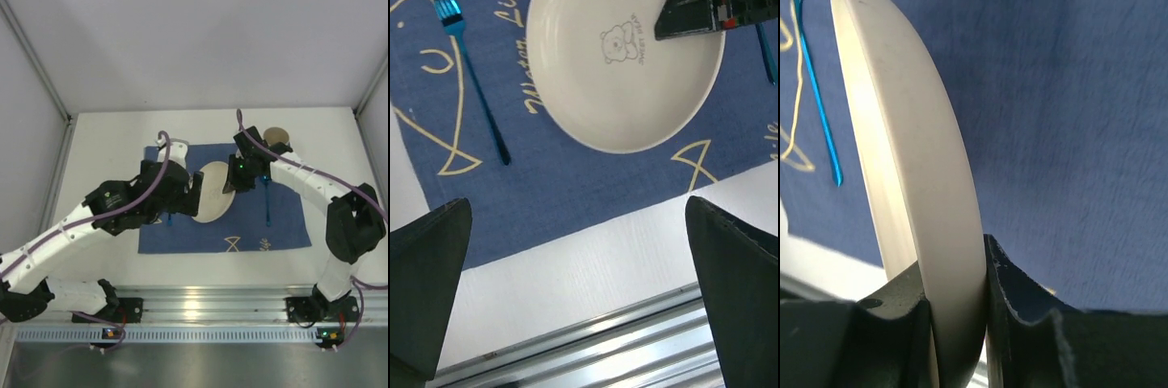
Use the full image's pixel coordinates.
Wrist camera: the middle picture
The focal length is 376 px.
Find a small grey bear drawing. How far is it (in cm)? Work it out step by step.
Pixel: (615, 45)
Edge pixels: (615, 27), (622, 61)
Apparent size = sqrt((622 - 615)^2 + (61 - 27)^2) = 35 px
Physical size ≈ 3.3 cm
Depth = focal length * physical size / apparent size = 376 * 3.3 / 35 = 35.5 cm
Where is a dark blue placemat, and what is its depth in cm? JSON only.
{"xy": [581, 191], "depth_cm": 41.7}
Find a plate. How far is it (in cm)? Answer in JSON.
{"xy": [581, 91], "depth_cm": 37.9}
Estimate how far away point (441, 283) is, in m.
0.118
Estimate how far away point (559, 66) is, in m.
0.383
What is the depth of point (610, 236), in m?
0.419
